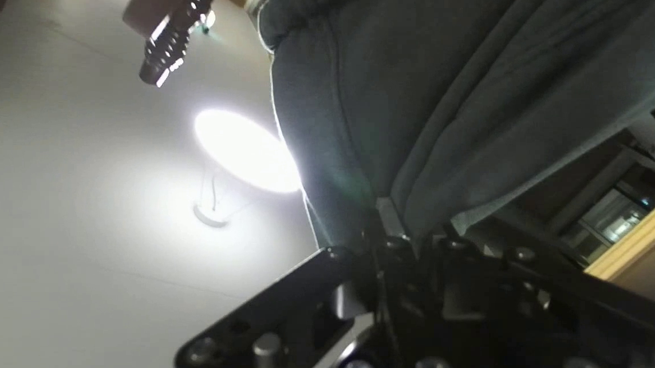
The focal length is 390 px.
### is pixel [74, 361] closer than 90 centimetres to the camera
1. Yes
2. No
2. No

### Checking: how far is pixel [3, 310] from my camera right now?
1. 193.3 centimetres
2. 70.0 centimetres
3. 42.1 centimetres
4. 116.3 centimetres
4. 116.3 centimetres

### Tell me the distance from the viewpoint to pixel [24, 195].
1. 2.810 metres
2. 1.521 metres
2. 1.521 metres

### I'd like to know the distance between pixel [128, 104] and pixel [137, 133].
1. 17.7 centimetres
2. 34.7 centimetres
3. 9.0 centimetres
2. 34.7 centimetres

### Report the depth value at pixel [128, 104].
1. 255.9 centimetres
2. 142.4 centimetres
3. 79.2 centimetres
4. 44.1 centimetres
1. 255.9 centimetres

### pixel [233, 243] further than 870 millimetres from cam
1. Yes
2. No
1. Yes

